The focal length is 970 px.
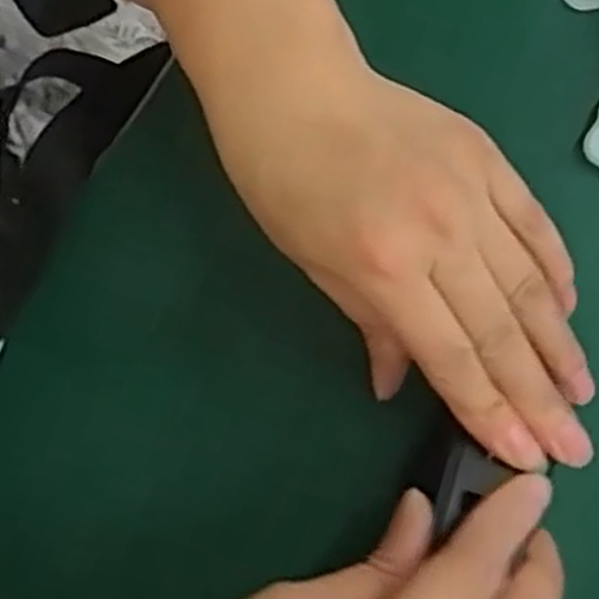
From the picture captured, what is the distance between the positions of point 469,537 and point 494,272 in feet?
0.258

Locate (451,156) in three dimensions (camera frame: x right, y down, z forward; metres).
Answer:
(0.048, -0.045, 0.295)

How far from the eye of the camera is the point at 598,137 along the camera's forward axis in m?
0.334

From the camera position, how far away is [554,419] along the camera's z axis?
0.307 meters

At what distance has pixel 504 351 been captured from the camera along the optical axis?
0.301 metres

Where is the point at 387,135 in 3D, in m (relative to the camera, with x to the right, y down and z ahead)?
(0.027, -0.050, 0.290)

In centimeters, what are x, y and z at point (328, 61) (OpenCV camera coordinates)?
(0.9, -7.5, 29.9)

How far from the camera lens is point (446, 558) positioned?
0.269m

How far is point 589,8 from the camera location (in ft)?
1.116

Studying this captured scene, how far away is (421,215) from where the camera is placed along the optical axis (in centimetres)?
28.3

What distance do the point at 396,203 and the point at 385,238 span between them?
0.44 inches

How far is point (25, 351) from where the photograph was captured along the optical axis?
362 mm

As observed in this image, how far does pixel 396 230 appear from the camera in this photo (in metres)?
0.281

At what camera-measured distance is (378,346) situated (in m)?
0.328

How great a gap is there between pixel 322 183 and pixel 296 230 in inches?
0.76
